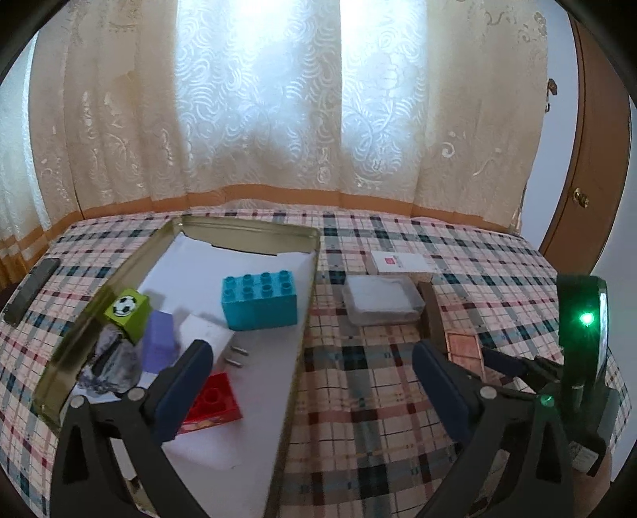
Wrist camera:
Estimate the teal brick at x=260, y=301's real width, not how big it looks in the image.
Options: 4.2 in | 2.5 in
2.5 in

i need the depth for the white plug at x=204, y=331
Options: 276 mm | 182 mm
182 mm

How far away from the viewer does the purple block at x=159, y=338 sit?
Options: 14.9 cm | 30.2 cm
14.9 cm

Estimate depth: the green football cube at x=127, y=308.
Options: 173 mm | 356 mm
173 mm

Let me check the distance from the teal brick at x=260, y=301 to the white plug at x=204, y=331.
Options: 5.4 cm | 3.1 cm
5.4 cm

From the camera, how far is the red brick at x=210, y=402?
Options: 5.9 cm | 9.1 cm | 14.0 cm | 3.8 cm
14.0 cm

